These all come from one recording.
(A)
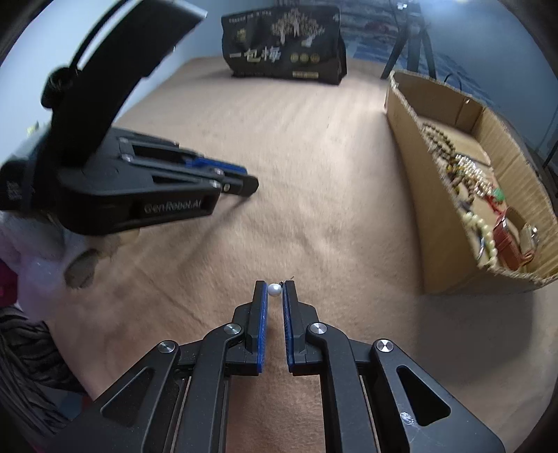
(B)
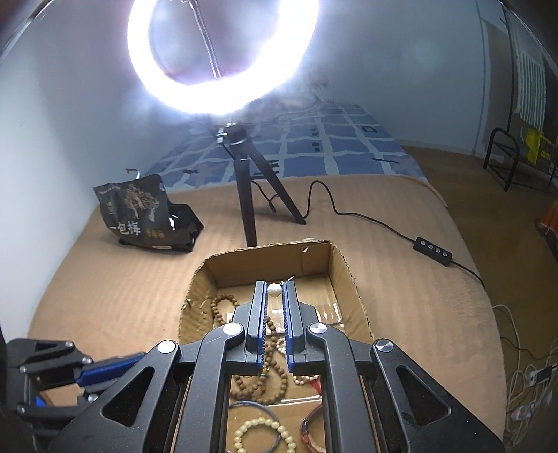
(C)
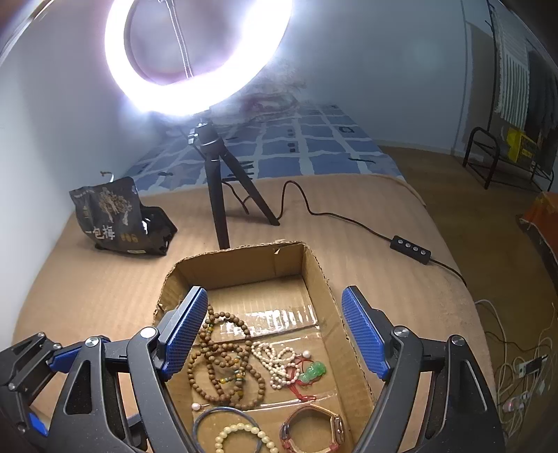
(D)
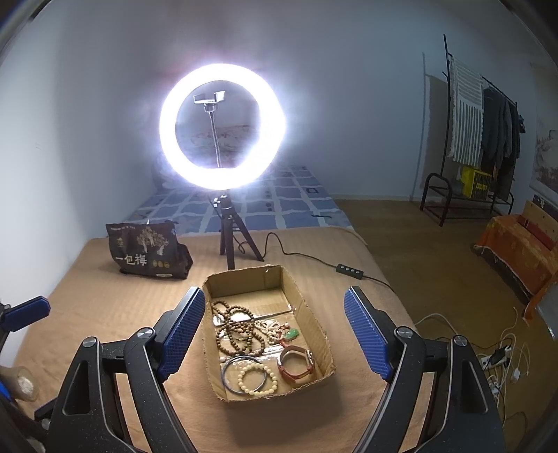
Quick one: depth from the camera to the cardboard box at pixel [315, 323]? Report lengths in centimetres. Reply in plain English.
Maybe 31.0 centimeters.
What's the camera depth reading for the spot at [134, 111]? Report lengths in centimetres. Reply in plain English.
That's 80.8 centimeters.
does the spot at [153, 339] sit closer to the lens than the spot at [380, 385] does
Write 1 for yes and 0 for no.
1
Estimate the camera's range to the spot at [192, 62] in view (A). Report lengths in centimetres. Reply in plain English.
About 46.2 centimeters.
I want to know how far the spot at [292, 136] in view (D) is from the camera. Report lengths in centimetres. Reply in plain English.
I'd say 152.3 centimeters.
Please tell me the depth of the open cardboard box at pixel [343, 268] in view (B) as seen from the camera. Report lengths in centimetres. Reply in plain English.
I'd estimate 21.6 centimeters.
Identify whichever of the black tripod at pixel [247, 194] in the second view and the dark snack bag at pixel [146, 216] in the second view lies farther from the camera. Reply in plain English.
The dark snack bag lies farther out.
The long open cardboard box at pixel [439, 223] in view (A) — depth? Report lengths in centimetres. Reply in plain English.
I'd estimate 10.1 centimeters.
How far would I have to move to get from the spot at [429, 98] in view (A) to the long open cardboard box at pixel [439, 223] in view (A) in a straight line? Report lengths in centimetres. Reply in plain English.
I get 21.9 centimeters.
